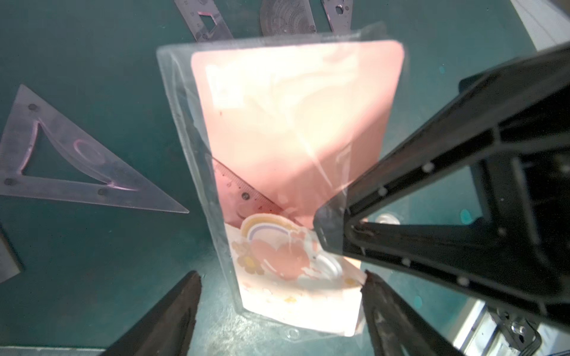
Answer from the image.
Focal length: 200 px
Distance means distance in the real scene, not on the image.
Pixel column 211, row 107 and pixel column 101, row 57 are 0.128 metres apart.
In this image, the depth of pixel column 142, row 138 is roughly 0.146 metres.
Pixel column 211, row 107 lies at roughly 0.083 metres from the camera.
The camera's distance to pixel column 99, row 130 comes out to 0.139 metres.
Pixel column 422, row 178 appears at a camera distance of 0.070 metres.
